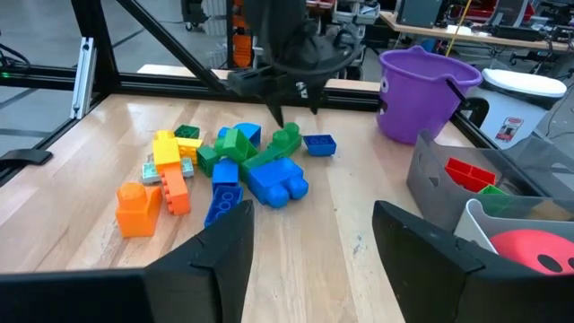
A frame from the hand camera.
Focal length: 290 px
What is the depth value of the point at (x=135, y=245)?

301 mm.

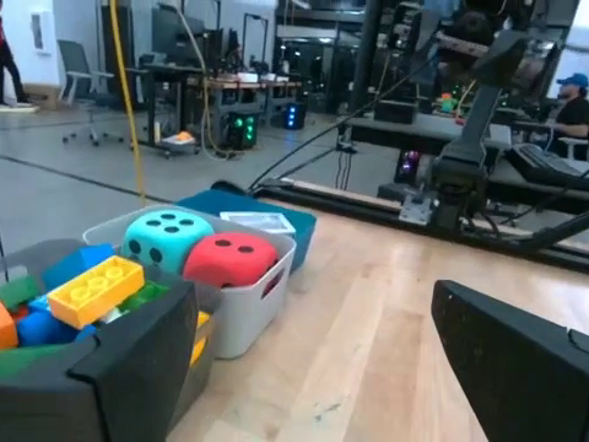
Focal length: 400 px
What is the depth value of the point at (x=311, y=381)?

358 mm.

